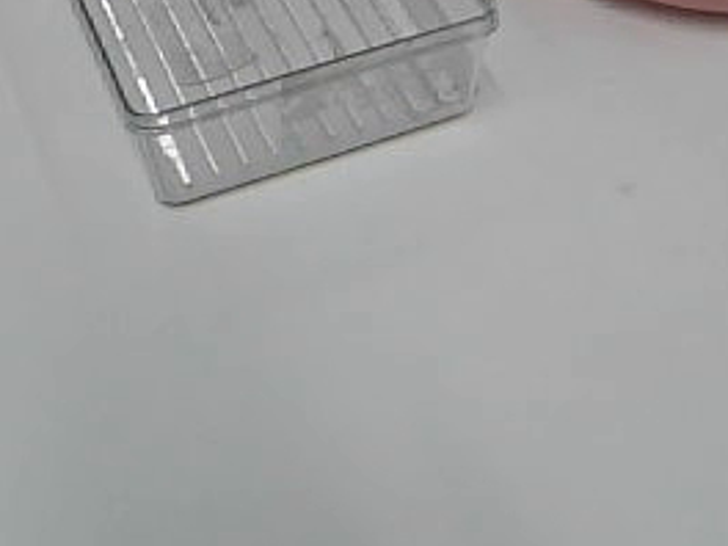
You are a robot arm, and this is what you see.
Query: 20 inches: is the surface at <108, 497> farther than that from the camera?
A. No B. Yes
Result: A
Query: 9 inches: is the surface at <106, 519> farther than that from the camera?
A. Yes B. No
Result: A
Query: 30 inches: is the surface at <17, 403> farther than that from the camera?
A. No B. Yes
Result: A
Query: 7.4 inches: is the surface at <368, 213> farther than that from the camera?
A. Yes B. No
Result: A
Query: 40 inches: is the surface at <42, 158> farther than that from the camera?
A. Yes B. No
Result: B
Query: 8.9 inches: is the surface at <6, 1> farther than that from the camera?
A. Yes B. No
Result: A
